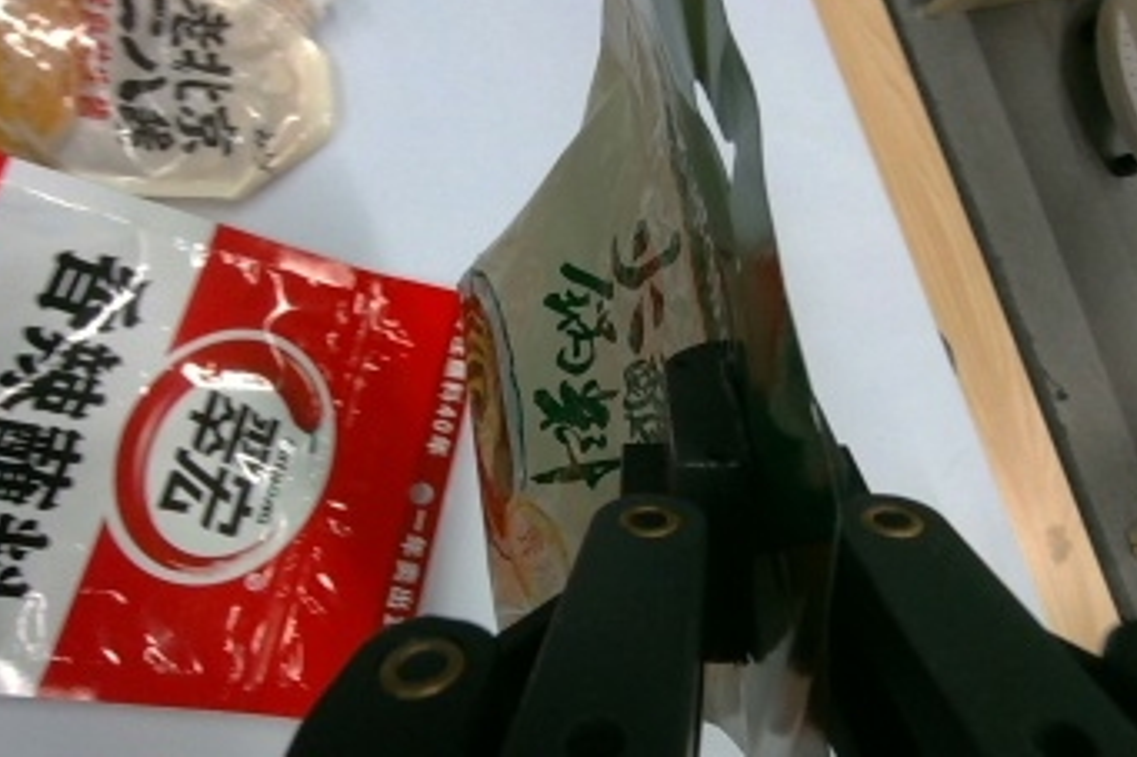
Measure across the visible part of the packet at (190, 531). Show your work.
Real size ≈ 15.9 cm
Edges: (178, 704), (214, 225)
Size in the image = √((214 − 178)² + (704 − 225)²) = 480 px
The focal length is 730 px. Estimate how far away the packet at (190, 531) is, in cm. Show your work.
Distance from the camera = focal length × real size / size in the image = 730 × 15.9 / 480 = 24.2 cm
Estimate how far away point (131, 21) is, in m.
0.246
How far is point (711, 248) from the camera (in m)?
0.095
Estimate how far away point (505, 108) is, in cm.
31.9
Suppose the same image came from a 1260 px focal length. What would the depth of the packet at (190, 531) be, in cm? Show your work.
Distance from the camera = focal length × real size / size in the image = 1260 × 15.9 / 480 = 41.7 cm
